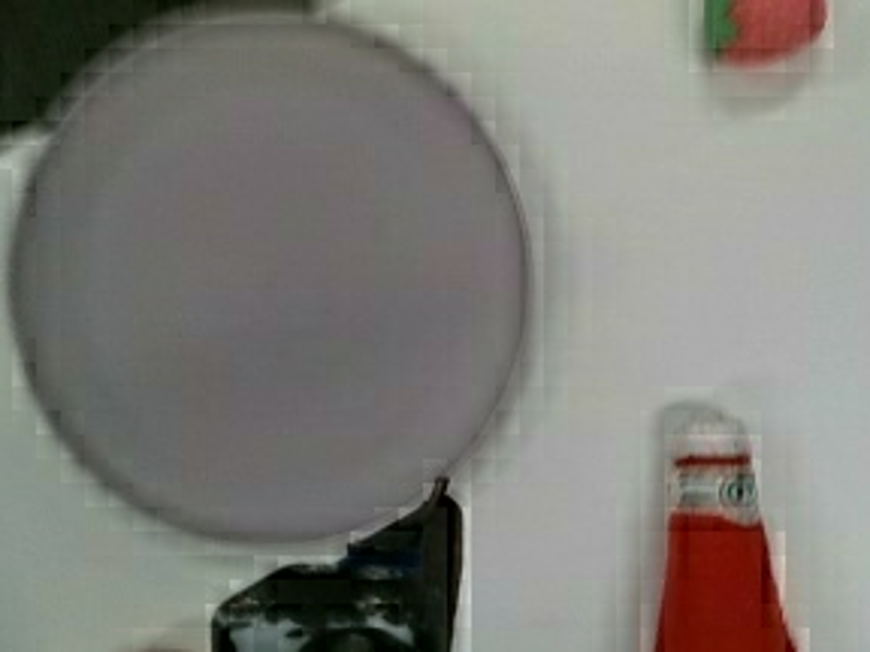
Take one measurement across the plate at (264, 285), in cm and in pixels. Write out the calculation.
Physical span ≈ 21.5 cm
Edge pixels: (10, 276), (530, 276)
Apparent span = 530 − 10 = 520 px
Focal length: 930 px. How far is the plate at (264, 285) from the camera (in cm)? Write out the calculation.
Depth = focal length × physical span ÷ apparent span = 930 × 21.5 ÷ 520 = 38.5 cm
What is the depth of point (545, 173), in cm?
39.6
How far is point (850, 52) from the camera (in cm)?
40.1
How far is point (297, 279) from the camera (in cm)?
39.1
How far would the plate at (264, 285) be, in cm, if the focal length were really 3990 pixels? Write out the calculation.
Depth = focal length × physical span ÷ apparent span = 3990 × 21.5 ÷ 520 = 165.0 cm
